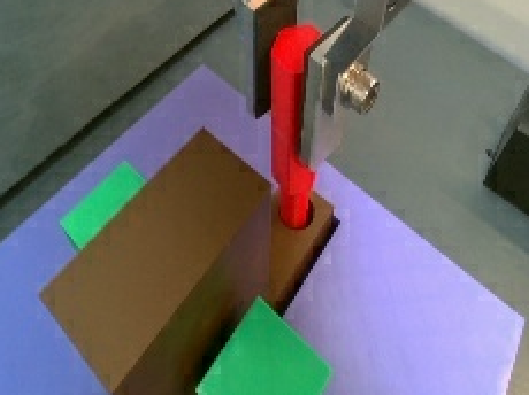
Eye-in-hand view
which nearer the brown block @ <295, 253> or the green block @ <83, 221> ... The green block.
